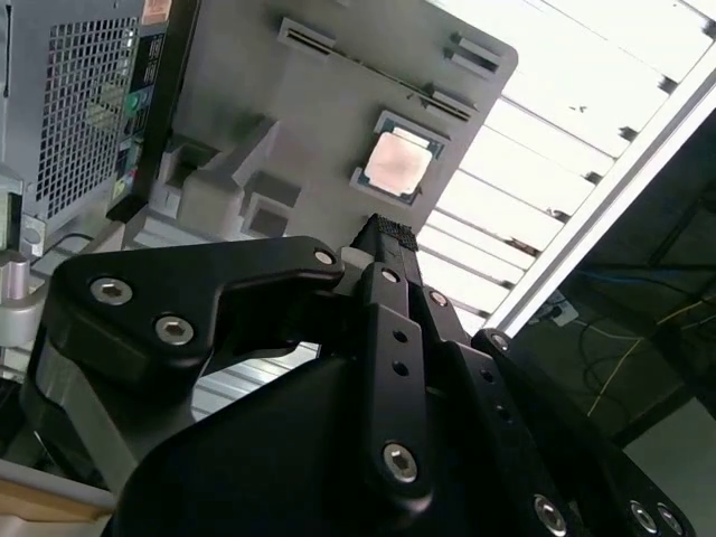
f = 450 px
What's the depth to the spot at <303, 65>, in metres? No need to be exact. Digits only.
0.32
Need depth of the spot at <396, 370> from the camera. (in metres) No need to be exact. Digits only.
0.09
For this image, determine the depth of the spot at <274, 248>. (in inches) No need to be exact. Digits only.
4
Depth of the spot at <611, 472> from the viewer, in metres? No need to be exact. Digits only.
0.09
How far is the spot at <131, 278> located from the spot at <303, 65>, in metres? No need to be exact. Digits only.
0.28
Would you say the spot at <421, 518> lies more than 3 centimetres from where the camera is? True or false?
True.
